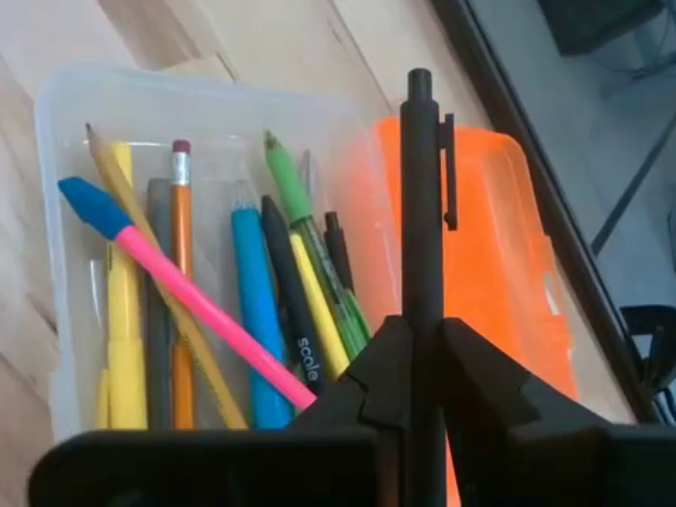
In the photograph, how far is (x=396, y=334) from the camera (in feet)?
0.308

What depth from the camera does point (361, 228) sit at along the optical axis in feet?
0.746

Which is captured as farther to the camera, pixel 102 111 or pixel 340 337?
pixel 340 337

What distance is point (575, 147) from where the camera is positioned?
87.11 inches

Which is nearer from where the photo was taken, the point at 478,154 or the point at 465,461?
the point at 465,461

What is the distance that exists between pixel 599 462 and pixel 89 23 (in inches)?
9.00

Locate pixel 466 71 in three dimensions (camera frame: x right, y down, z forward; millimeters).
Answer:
(98, -139, 342)

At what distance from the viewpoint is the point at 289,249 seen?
0.656 ft

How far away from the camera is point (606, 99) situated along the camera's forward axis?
252.5cm

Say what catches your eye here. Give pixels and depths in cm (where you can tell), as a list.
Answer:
- green pen (293, 211): 20.8 cm
- black pen (418, 197): 10.6 cm
- blue pen (251, 310): 18.4 cm
- orange pencil (182, 268)
- blue cap (96, 209): 15.0 cm
- yellow pen (126, 352): 16.4 cm

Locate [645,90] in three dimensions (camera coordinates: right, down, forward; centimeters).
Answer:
(204.4, -108.3, 287.2)

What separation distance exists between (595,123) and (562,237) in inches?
97.56

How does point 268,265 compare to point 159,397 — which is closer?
point 159,397

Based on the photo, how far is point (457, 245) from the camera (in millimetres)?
287

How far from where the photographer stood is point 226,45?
0.228 metres

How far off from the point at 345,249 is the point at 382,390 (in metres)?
0.156

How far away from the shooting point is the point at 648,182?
2661 millimetres

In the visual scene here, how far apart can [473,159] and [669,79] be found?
3.883 meters
